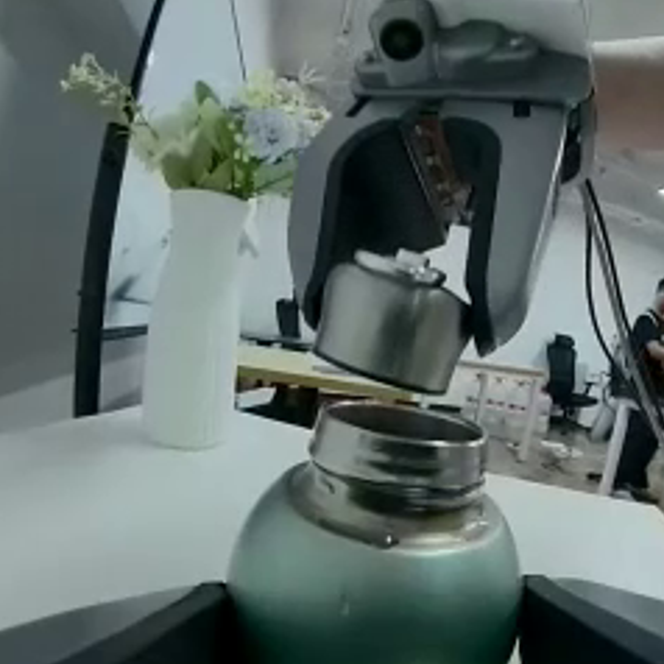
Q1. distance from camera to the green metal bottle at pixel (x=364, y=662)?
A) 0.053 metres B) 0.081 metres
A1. B

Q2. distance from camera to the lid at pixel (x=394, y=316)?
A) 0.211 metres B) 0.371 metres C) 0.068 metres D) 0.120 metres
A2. D

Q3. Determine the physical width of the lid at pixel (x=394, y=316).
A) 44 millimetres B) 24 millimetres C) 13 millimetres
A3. A

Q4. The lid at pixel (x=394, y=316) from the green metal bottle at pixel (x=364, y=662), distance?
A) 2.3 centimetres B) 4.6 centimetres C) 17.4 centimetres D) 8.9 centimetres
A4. D

